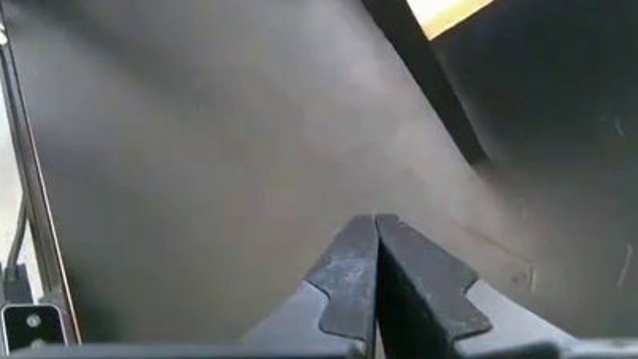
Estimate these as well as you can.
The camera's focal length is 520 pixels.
<question>What is the true 3D distance from the spot at (470, 235) to the spot at (67, 7)?
[A] 146 mm
[B] 435 mm
[C] 750 mm
[D] 252 mm</question>
<answer>B</answer>
<question>Give the depth of the spot at (140, 301) relative to the camera.
[A] 783 mm
[B] 369 mm
[C] 1661 mm
[D] 174 mm</question>
<answer>B</answer>
<question>Camera distance of the spot at (262, 37)?
[A] 378 mm
[B] 1338 mm
[C] 201 mm
[D] 712 mm</question>
<answer>A</answer>
